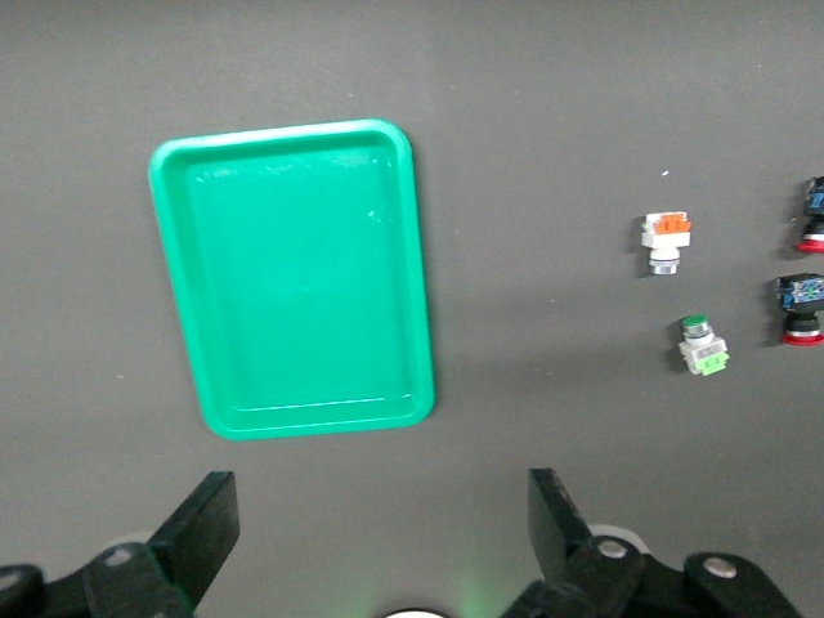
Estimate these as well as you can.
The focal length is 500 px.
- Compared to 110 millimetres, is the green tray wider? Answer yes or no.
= Yes.
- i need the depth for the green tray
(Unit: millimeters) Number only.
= 538
